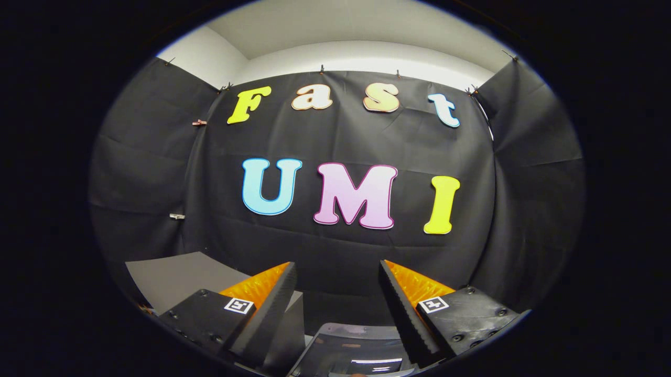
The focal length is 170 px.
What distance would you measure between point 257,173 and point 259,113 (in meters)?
0.451

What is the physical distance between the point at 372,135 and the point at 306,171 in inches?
15.42

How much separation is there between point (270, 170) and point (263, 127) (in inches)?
12.39

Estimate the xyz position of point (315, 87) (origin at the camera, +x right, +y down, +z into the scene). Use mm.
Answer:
(-156, -748, 854)

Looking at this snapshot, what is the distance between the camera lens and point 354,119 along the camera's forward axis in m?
0.814

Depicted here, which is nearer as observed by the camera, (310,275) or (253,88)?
(310,275)

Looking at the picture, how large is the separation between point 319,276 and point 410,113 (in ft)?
3.698

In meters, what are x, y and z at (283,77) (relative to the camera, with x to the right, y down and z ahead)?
(-0.411, -0.949, 0.884)

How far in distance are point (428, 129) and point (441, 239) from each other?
2.184 ft

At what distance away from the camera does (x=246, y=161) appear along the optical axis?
2.766ft

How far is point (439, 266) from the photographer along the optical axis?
0.696m

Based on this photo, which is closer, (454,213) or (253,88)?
(454,213)

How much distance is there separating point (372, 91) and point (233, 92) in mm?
1070

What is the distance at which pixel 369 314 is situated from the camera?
2.352 ft

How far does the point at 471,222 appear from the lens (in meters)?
0.691

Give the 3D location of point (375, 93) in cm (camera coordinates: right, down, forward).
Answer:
(20.6, -65.6, 81.2)

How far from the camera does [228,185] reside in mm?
842

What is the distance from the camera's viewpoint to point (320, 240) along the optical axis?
791mm

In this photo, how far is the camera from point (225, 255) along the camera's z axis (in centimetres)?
82.1

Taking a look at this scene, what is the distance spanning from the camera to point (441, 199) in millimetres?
732

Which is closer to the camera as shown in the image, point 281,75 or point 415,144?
point 415,144
